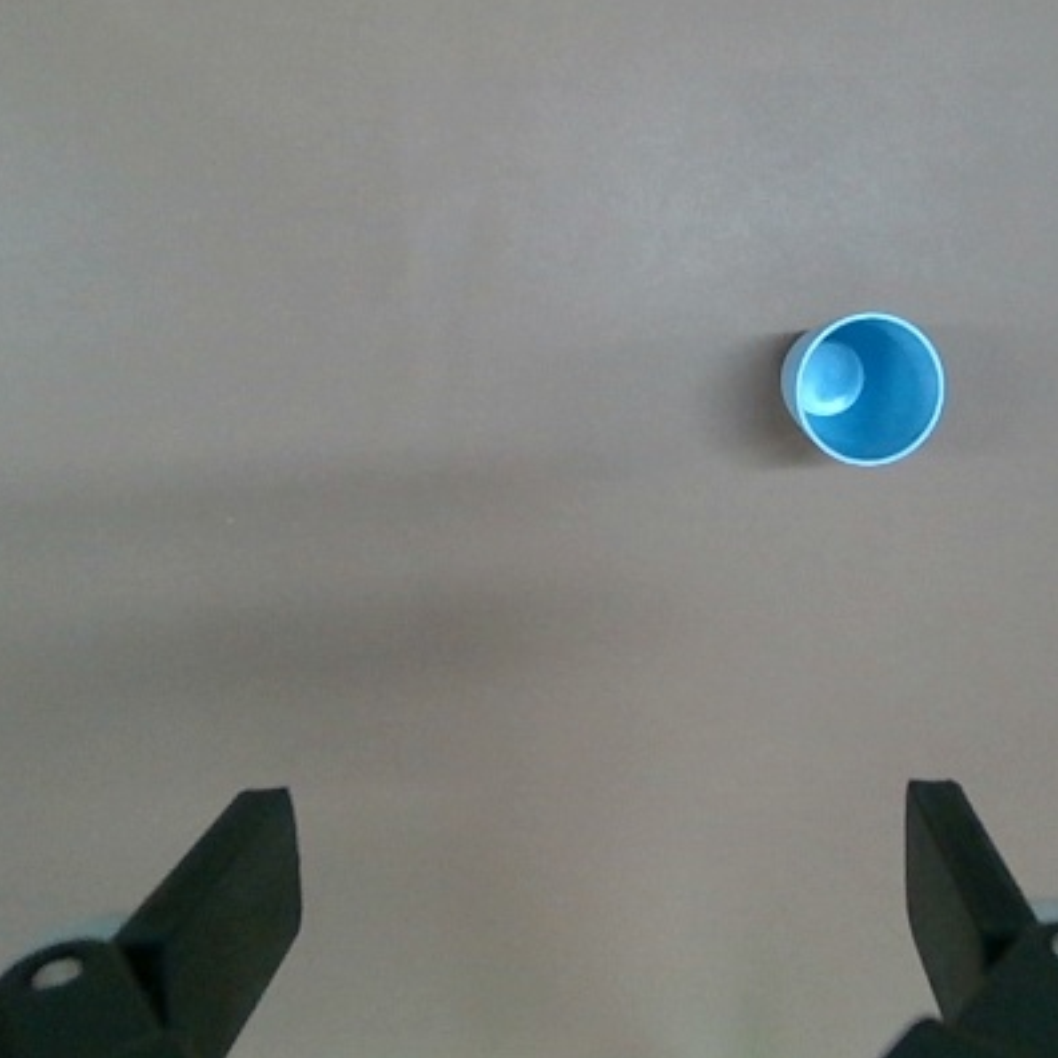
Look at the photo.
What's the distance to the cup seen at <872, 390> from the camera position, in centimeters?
62.0 centimeters
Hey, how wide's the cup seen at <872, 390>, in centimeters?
8.9 centimeters
